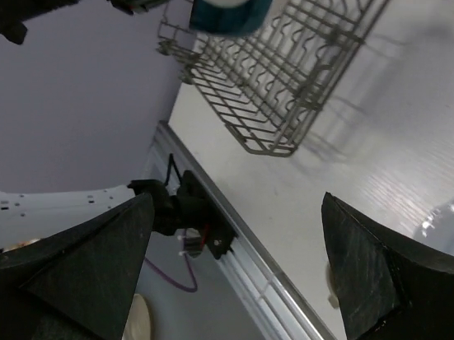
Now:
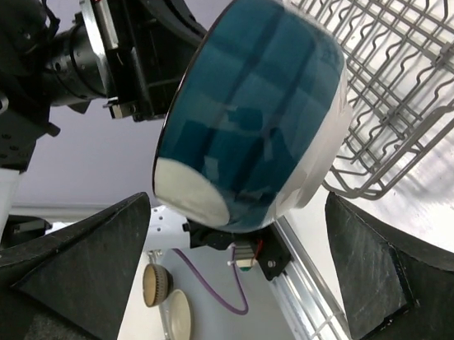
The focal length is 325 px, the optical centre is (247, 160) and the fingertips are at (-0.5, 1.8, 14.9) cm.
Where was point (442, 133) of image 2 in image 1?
[329, 90]
